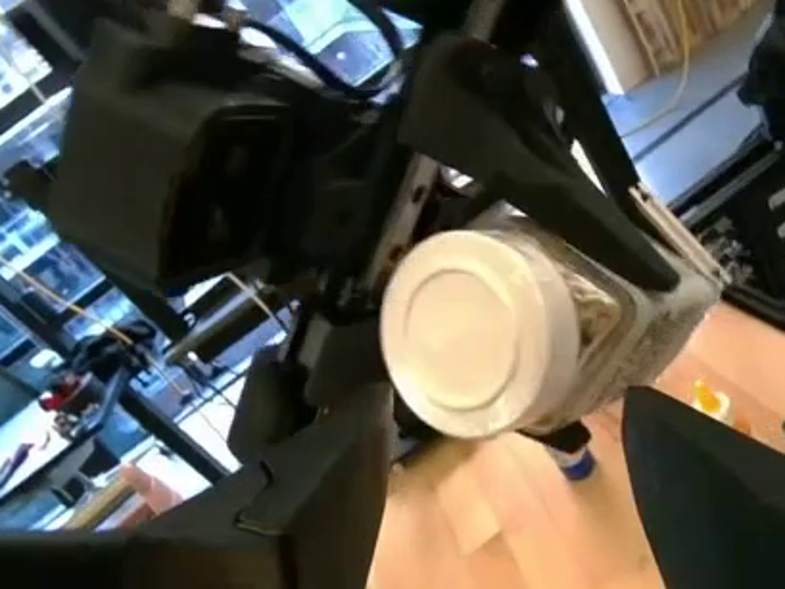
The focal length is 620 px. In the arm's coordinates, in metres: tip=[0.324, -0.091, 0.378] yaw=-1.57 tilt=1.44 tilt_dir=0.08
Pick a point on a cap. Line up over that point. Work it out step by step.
Cap: pixel (478, 332)
Where the gripper would land: below the picture
Error right in the picture ≈ -0.004 m
Error up in the picture ≈ 0.028 m
Picture right, in the arm's axes = (cos(yaw), sin(yaw)) = (cos(-1.57), sin(-1.57)) = (0.001, -1.000)
Picture up, in the arm's axes = (-sin(yaw), cos(yaw)) = (1.000, 0.001)
Move = error right × picture right + error up × picture up = -0.004 × (0.001, -1.000) + 0.028 × (1.000, 0.001) = (0.028, 0.004) m
Target = tip + move = (0.324, -0.091) + (0.028, 0.004) = (0.352, -0.087) m
Length of the move = √(0.028² + 0.004²) = 0.028 m
Lined up to begin with (within 0.02 m)? 0.028 ≥ 0.02, so no
